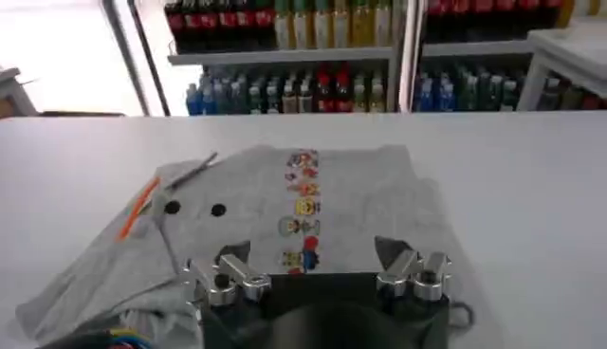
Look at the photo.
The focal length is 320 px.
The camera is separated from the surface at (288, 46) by one hundred twenty centimetres.
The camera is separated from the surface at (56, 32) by two hundred centimetres.
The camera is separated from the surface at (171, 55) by one hundred twenty-seven centimetres.
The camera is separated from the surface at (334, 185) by thirty-one centimetres.
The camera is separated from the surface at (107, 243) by twenty-nine centimetres.
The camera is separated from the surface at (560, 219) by twenty-nine centimetres.
